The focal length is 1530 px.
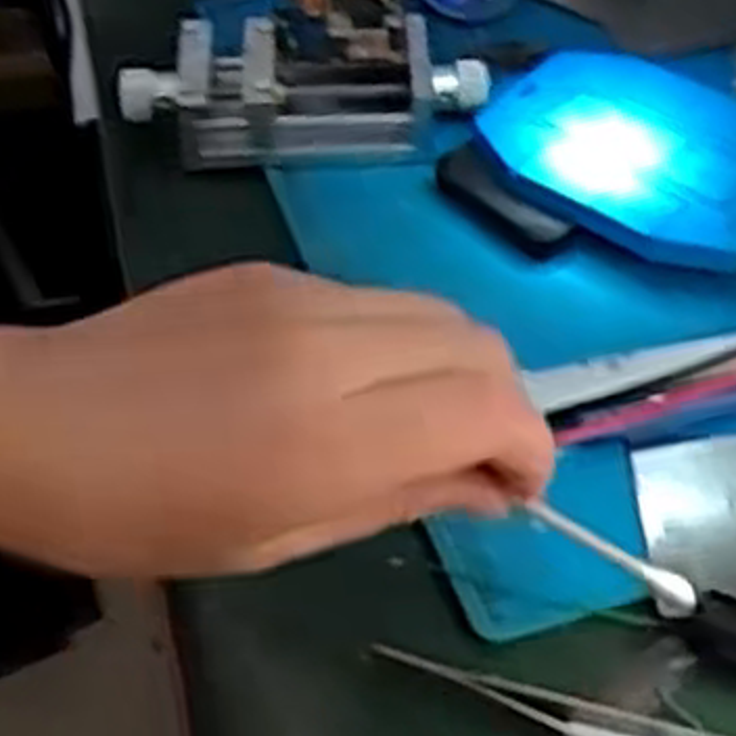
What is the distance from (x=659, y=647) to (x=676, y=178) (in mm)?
185

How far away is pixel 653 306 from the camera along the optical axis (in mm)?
521

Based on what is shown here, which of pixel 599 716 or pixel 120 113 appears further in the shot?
pixel 120 113

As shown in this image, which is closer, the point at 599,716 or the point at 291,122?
the point at 599,716

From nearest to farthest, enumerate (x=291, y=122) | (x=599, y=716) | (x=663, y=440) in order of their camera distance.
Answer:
1. (x=599, y=716)
2. (x=663, y=440)
3. (x=291, y=122)

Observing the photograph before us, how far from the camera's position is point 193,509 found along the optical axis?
364mm

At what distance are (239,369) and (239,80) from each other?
0.27 metres

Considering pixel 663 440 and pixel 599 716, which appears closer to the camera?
pixel 599 716

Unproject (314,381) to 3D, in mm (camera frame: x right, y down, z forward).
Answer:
(-12, 3, 349)

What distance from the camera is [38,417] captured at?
14.49 inches

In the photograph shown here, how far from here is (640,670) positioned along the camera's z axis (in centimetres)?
43.3

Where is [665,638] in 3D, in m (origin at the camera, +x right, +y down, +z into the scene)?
(0.084, 0.076, 0.436)

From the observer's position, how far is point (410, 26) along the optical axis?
0.60 metres

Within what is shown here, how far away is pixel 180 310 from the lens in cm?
37.3

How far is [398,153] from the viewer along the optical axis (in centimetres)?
58.3

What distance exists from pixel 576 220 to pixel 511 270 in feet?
0.10

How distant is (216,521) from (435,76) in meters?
0.27

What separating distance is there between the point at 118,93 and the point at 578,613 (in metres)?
0.28

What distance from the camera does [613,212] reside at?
1.749 ft

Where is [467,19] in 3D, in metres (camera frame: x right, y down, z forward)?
(0.043, -0.151, 0.656)

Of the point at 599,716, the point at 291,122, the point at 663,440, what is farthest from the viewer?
the point at 291,122

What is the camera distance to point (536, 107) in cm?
58.3

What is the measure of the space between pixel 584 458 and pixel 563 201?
10.2 centimetres
